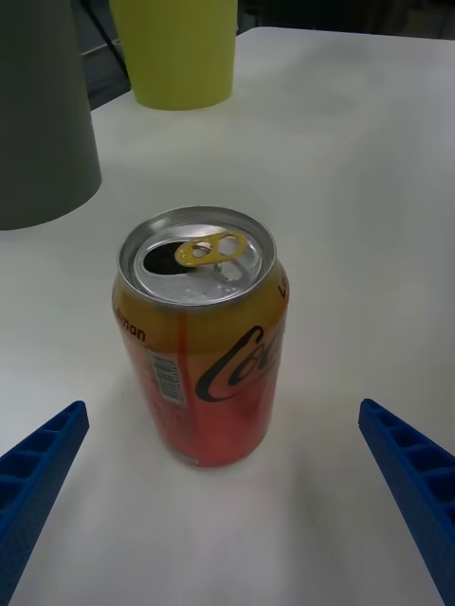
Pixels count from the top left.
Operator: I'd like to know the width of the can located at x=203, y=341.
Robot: My estimate is 2.4 inches.
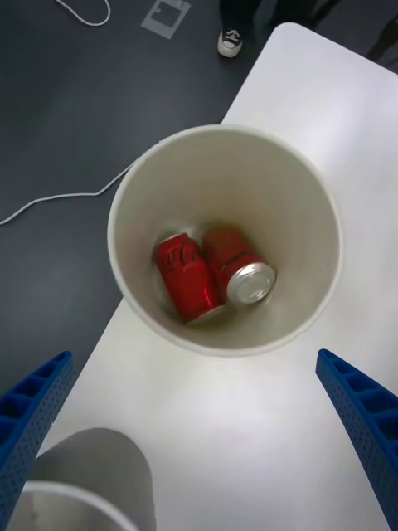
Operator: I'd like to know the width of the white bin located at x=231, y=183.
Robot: My estimate is 7.8 inches.
